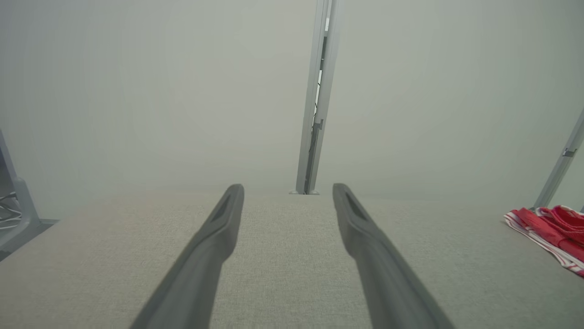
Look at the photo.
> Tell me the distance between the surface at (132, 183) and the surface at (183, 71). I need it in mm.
417 mm
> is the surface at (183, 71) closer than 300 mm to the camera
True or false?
false
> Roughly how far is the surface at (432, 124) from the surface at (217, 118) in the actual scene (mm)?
711 mm
